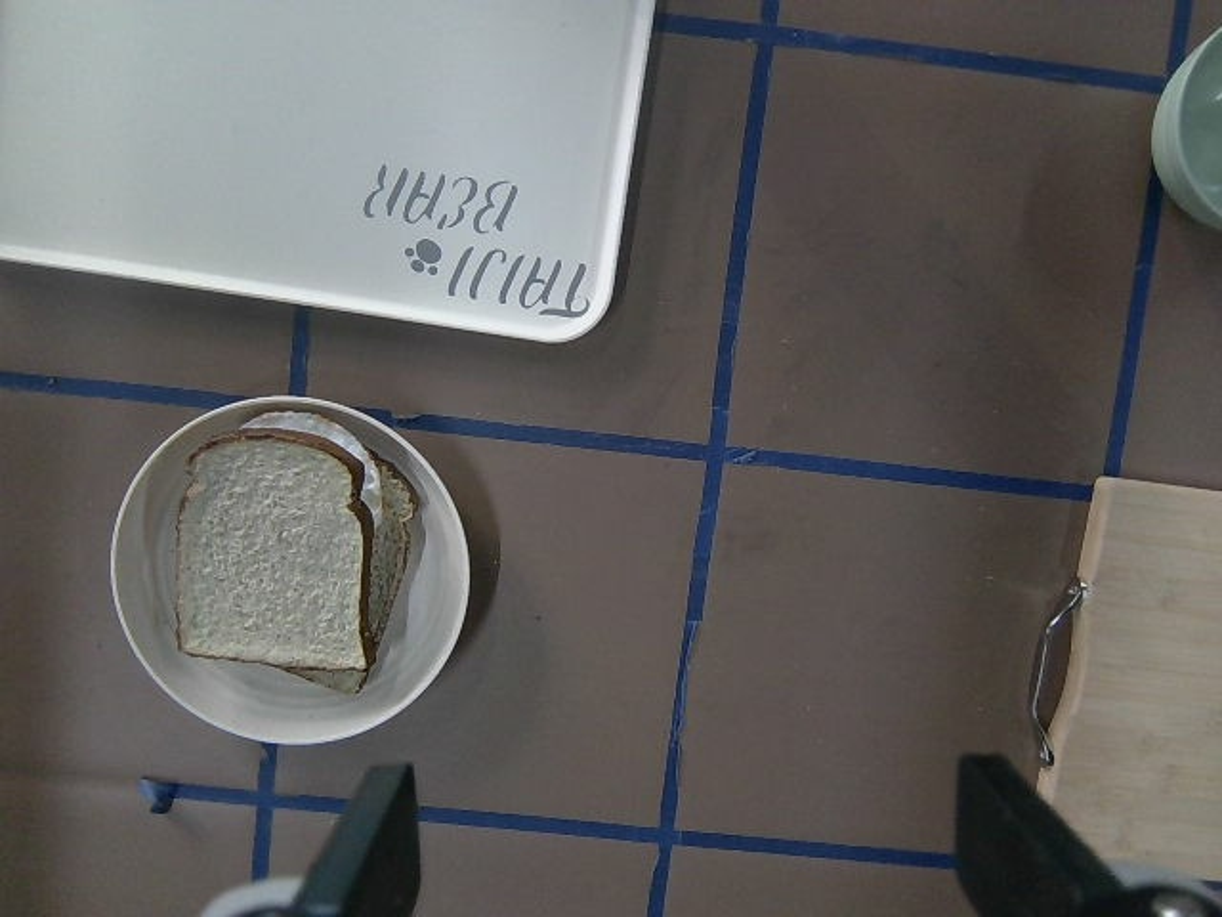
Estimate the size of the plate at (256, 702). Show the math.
True span ≈ 19.8 cm
Edge pixels: (111, 571), (468, 571)
Apparent span = 468 - 111 = 357 px
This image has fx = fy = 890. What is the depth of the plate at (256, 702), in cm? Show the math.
Distance from the camera = focal length · true span / apparent span = 890 · 19.8 / 357 = 49.4 cm
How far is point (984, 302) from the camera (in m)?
0.512
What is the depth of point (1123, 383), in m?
0.519
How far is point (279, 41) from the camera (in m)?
0.488
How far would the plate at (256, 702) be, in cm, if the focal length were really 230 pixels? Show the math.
Distance from the camera = focal length · true span / apparent span = 230 · 19.8 / 357 = 12.8 cm
